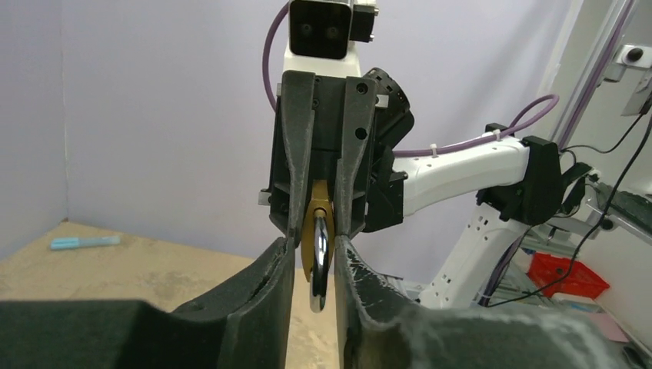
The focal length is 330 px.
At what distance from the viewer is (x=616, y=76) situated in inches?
25.56

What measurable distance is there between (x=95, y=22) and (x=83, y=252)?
0.461m

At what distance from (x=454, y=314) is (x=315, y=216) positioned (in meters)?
0.129

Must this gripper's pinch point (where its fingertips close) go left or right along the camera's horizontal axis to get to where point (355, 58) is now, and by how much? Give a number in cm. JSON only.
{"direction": "right", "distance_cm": 2.6}

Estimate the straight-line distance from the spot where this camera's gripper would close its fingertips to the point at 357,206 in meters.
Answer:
0.078

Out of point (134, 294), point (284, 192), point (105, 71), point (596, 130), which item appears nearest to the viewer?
point (284, 192)

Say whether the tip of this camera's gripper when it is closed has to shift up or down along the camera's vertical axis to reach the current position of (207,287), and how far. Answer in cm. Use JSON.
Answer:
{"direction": "down", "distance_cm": 17.8}

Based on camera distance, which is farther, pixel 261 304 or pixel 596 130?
pixel 596 130

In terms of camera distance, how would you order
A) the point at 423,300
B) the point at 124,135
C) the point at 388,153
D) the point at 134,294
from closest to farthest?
the point at 388,153, the point at 423,300, the point at 134,294, the point at 124,135

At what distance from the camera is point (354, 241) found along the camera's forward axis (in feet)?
2.719

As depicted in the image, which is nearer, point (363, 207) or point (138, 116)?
point (363, 207)

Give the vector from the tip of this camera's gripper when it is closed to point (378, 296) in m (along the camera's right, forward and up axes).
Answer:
(0.019, -0.069, -0.001)

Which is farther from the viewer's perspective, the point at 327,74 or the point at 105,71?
the point at 105,71

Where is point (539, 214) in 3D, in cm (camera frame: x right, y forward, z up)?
(27.1, 42.6, -3.5)

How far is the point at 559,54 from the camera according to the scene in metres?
0.718

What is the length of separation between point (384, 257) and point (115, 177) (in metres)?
0.665

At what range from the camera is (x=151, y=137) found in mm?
720

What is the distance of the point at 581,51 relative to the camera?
719mm

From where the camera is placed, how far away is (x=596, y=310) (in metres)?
2.454

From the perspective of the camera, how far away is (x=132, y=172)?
74.6 cm

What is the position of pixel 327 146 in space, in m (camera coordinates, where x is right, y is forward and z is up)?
(-0.002, 0.221, 0.027)

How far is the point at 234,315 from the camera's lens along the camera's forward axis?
6.4 cm

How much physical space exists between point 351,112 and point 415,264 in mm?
715

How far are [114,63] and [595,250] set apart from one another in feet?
11.314

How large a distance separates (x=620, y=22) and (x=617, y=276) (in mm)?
2696

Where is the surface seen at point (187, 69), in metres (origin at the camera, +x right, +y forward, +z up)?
(-0.294, 0.674, 0.242)

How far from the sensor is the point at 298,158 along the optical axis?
0.185 meters
